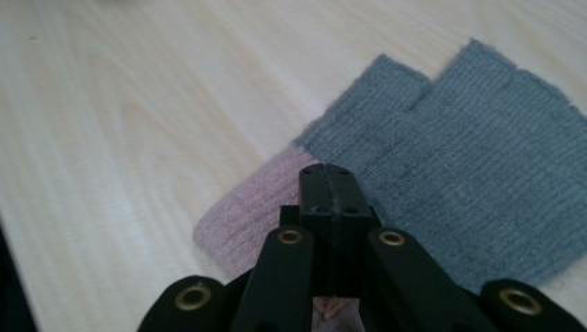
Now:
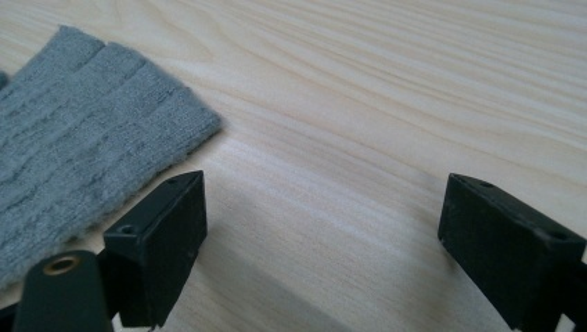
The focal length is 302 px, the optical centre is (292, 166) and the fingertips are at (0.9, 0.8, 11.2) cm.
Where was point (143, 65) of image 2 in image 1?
[570, 111]
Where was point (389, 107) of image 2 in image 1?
out of view
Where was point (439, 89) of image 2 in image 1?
out of view
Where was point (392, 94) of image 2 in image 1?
out of view
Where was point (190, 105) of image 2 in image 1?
out of view
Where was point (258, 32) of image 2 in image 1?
out of view
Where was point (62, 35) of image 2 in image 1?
[477, 50]
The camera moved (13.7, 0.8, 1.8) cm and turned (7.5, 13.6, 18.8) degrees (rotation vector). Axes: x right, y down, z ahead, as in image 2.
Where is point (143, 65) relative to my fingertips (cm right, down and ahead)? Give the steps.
Same point in image 1: (570, 111)
Lens distortion: small
Corrected for the turn = (570, 111) rotated by (-7.5, -13.6, -18.8) degrees = (436, 95)
Parallax in x = 436 - 143 = 293 px
Pixels from centre = 436 - 292 = 144 px
Depth = (focal length * move right - pixels from centre * move ahead) / parallax = (302 * 13.7 - 144 * 1.8) / 293 = (4137.4 - 259.2) / 293 = 3878.2 / 293 = 13.2 cm
Right of the camera = (x - centre x) * depth / focal length = (143 - 292) * 13.2 / 302 = -6.5 cm
Down from the camera = (y - centre y) * depth / focal length = (65 - 166) * 13.2 / 302 = -4.4 cm
Offset = (right, down, depth) - fingertips = (-6.5, -4.4, 13.2) - (0.9, 0.8, 11.2) = (-7.4, -5.2, 2.0) cm
If I closed now, would that point be between the fingertips? no
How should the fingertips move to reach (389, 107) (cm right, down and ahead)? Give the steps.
Same point in image 1: out of view, so can't triangulate
Depth by eye ~ 12.9 cm
Right of the camera = (x - centre x) * depth / focal length = (389 - 292) * 12.9 / 302 = 4.1 cm
Down from the camera = (y - centre y) * depth / focal length = (107 - 166) * 12.9 / 302 = -2.5 cm
Offset = (right, down, depth) - fingertips = (4.1, -2.5, 12.9) - (0.9, 0.8, 11.2) = (3.2, -3.3, 1.7) cm
If I closed now, would that point be between the fingertips? no
